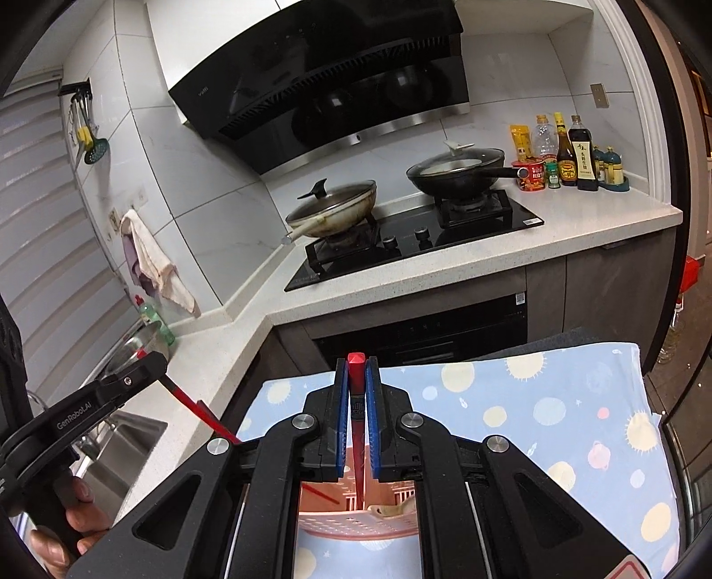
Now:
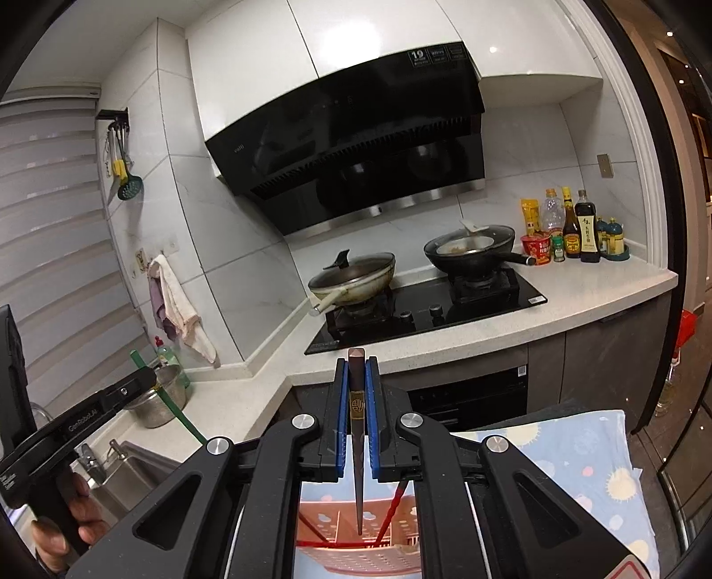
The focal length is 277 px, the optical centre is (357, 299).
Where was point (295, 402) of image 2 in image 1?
[278, 343]
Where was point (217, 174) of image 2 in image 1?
[183, 120]
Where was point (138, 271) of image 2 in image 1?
[113, 232]
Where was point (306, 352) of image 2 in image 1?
[286, 289]
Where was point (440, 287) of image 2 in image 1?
[427, 215]
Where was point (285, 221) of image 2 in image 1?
[259, 159]
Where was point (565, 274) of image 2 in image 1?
[562, 202]
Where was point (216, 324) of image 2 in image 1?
[190, 270]
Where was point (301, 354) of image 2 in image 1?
[281, 291]
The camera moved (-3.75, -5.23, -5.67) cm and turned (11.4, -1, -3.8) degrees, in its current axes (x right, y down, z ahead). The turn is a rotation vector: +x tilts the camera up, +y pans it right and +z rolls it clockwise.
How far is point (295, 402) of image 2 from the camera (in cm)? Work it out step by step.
Same point in image 1: (278, 343)
Lens distortion: too large to triangulate
Depth by eye: about 78.4 cm
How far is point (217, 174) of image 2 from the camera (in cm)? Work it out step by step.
Same point in image 1: (183, 120)
Lens distortion: too large to triangulate
Depth by eye: about 82.2 cm
